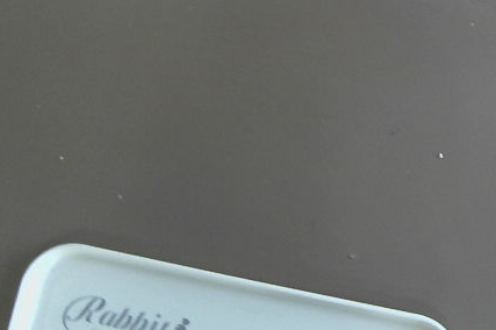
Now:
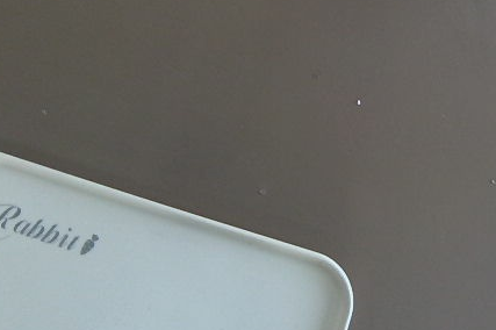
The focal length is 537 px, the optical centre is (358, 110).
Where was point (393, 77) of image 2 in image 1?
[471, 126]
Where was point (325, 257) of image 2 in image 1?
[426, 317]
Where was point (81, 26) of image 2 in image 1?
[149, 103]
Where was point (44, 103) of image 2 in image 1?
[119, 187]
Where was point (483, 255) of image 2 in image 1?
out of view
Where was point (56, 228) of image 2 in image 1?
[144, 315]
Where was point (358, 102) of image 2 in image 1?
[440, 156]
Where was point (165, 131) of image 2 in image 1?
[247, 204]
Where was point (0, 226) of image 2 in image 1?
[85, 319]
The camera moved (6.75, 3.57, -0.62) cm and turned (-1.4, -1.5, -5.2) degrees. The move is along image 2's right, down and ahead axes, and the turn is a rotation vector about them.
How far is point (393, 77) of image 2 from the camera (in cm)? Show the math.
Match in image 1: (471, 126)
Lens distortion: small
Without the rotation = (471, 126) rotated by (1.4, 1.5, 5.2) degrees = (484, 124)
Disparity in x = 484 - 393 = 91 px
Pixels from centre = 484 - 358 = 126 px
Depth = (focal length × move right - pixels from centre × move ahead) / disparity = (537 × 6.75 - 126 × (-0.62)) / 91 = (3624.75 - (-78.12)) / 91 = 3702.87 / 91 = 40.7 cm
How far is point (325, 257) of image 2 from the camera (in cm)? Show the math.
Match in image 1: (426, 317)
Lens distortion: small
Without the rotation = (426, 317) rotated by (1.4, 1.5, 5.2) degrees = (421, 309)
Disparity in x = 421 - 325 = 96 px
Pixels from centre = 421 - 358 = 63 px
Depth = (focal length × move right - pixels from centre × move ahead) / disparity = (537 × 6.75 - 63 × (-0.62)) / 96 = (3624.75 - (-39.06)) / 96 = 3663.81 / 96 = 38.2 cm
